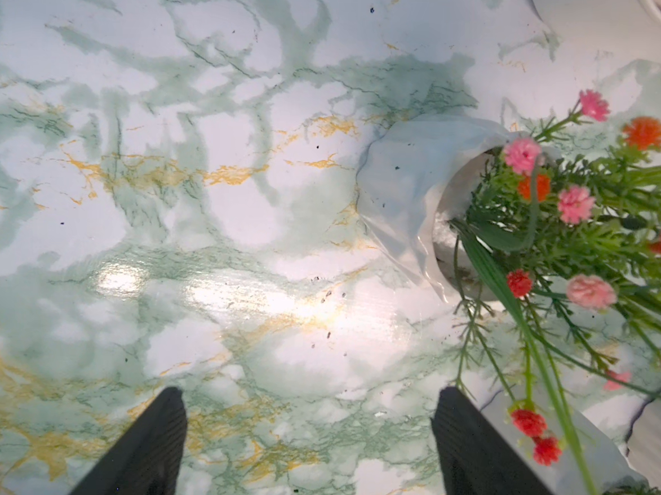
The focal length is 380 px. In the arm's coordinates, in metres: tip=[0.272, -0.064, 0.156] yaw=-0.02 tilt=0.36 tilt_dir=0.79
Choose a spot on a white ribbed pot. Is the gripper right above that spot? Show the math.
White ribbed pot: pixel (418, 175)
Where the gripper would land: (243, 230)
Gap right in the picture ≈ 0.076 m
Gap up in the picture ≈ 0.040 m
Picture right, in the arm's axes = (cos(yaw), sin(yaw)) = (cos(-0.02), sin(-0.02)) = (1.000, -0.020)
Picture up, in the arm's axes = (-sin(yaw), cos(yaw)) = (0.020, 1.000)
Move = gap right * picture right + gap up * picture up = 0.076 * (1.000, -0.020) + 0.040 * (0.020, 1.000) = (0.077, 0.038) m
Goal = tip + move = (0.272, -0.064) + (0.077, 0.038) = (0.349, -0.026) m
Distance to move = sqrt(0.077^2 + 0.038^2) = 0.086 m
Lined up (within 0.02 m)? 0.086 >= 0.02, so no
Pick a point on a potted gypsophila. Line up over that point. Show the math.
Potted gypsophila: pixel (576, 233)
Where the gripper would land: (243, 230)
Gap right in the picture ≈ 0.087 m
Gap up in the picture ≈ 0.034 m
Picture right, in the arm's axes = (cos(yaw), sin(yaw)) = (cos(-0.02), sin(-0.02)) = (1.000, -0.020)
Picture up, in the arm's axes = (-sin(yaw), cos(yaw)) = (0.020, 1.000)
Move = gap right * picture right + gap up * picture up = 0.087 * (1.000, -0.020) + 0.034 * (0.020, 1.000) = (0.088, 0.032) m
Goal = tip + move = (0.272, -0.064) + (0.088, 0.032) = (0.360, -0.032) m
Distance to move = sqrt(0.088^2 + 0.032^2) = 0.094 m
Lined up to begin with (within 0.02 m)? 0.094 >= 0.02, so no
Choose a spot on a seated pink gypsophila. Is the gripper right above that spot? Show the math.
Seated pink gypsophila: pixel (591, 292)
Where the gripper would land: (243, 230)
Gap right in the picture ≈ 0.084 m
Gap up in the picture ≈ 0.021 m (measured parallel to the ground, though from here the point appears below the landing spot)
Picture right, in the arm's axes = (cos(yaw), sin(yaw)) = (cos(-0.02), sin(-0.02)) = (1.000, -0.020)
Picture up, in the arm's axes = (-sin(yaw), cos(yaw)) = (0.020, 1.000)
Move = gap right * picture right + gap up * picture up = 0.084 * (1.000, -0.020) + 0.021 * (0.020, 1.000) = (0.084, 0.019) m
Goal = tip + move = (0.272, -0.064) + (0.084, 0.019) = (0.356, -0.045) m
Distance to move = sqrt(0.084^2 + 0.019^2) = 0.086 m
Lined up (within 0.02 m)? 0.086 >= 0.02, so no
